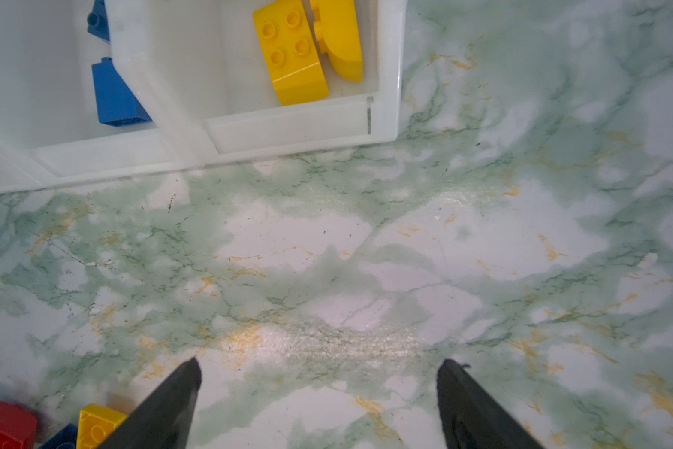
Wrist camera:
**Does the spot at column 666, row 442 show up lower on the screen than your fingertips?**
Yes.

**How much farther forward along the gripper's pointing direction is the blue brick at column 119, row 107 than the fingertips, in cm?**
Still 15.1 cm.

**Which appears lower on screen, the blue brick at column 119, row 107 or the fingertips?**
The fingertips are lower in the image.

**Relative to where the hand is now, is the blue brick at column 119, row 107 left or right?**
Left, judging by the image.

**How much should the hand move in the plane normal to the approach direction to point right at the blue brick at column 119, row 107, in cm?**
The gripper should go 13.4 cm left and 5.8 cm up.

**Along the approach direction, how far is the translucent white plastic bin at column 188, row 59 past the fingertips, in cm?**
About 11.5 cm along the axis.

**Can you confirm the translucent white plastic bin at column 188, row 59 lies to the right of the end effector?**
No.

